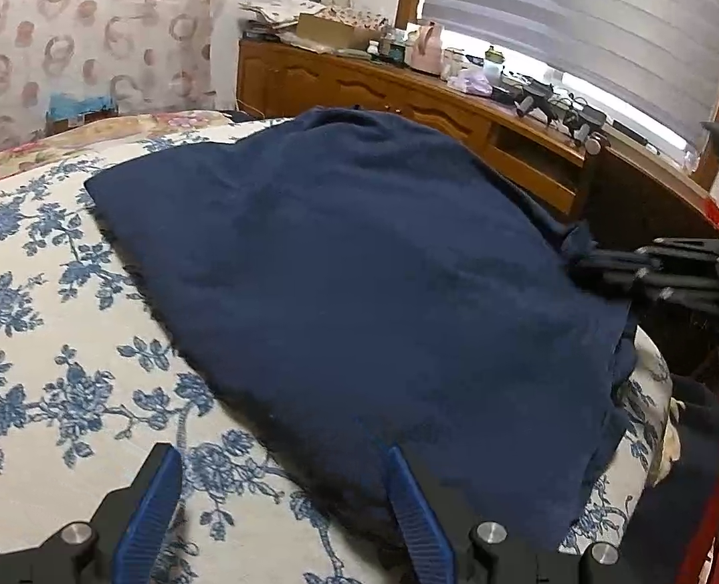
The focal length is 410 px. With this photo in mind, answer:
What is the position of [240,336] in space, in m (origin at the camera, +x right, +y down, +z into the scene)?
(-0.050, 0.018, 0.166)

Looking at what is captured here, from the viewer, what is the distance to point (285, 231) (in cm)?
22.5

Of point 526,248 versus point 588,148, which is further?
point 588,148

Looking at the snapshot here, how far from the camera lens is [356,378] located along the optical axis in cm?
15.5

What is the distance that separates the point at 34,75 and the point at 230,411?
2.06 meters

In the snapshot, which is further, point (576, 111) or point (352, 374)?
point (576, 111)

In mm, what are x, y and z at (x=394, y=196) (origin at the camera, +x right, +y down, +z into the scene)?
(24, -62, 261)

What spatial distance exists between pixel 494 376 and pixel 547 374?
2.6 centimetres

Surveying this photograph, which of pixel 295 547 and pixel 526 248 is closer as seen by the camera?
pixel 295 547

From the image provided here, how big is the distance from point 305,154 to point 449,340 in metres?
0.18

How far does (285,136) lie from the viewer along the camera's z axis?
0.996ft

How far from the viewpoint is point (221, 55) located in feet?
6.20

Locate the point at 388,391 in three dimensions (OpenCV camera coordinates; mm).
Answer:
(12, 37, 152)

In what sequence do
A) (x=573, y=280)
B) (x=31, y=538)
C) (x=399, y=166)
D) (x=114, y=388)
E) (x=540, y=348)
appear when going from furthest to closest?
(x=399, y=166), (x=573, y=280), (x=540, y=348), (x=114, y=388), (x=31, y=538)

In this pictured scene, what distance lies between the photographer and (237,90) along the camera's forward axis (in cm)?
208.9

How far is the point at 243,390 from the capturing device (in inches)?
5.87

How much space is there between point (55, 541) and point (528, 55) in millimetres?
1887

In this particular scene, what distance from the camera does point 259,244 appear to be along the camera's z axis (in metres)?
0.21

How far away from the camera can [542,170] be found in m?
1.14

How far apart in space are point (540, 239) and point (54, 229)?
32.9 centimetres

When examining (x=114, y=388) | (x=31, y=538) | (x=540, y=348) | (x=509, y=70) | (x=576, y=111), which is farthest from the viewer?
(x=509, y=70)

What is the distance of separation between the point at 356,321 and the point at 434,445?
6.7cm

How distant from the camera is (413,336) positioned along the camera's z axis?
17.7 cm
